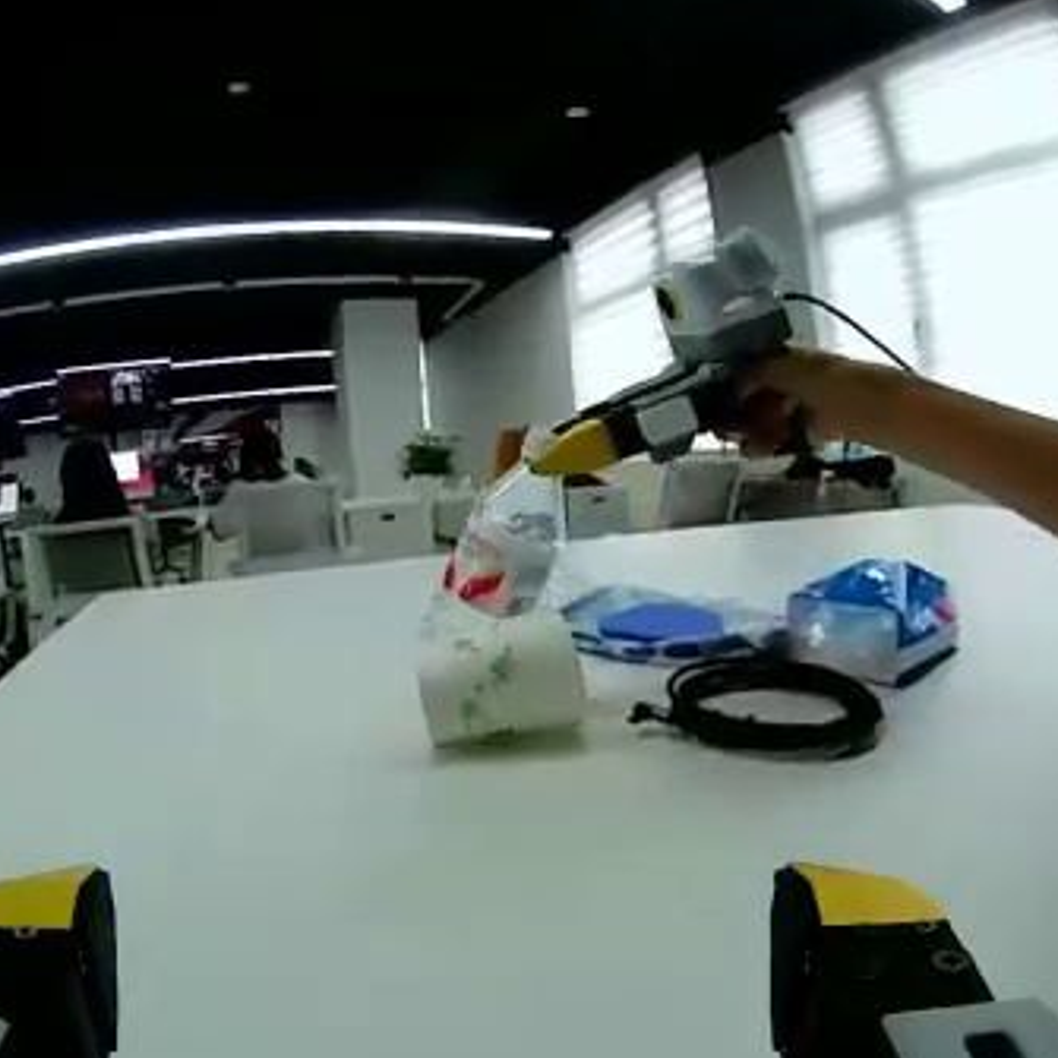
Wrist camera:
To touch the paper roll @ <494, 677>, would the camera have to travel farther than the thin white strip @ <390, 222> is from it? Return JSON.
Answer: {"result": "no"}
With two side-by-side cameras at this spot, which would have the bigger pixel offset between views: the paper roll @ <494, 677> or the thin white strip @ <390, 222>? Return JSON.
Answer: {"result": "the paper roll"}
